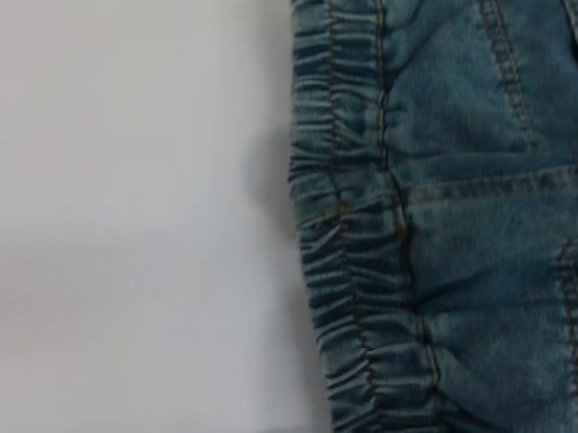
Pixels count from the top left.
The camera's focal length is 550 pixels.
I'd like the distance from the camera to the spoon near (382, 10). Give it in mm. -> No spoon in this image.
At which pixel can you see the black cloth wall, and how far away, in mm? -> Black cloth wall not visible.
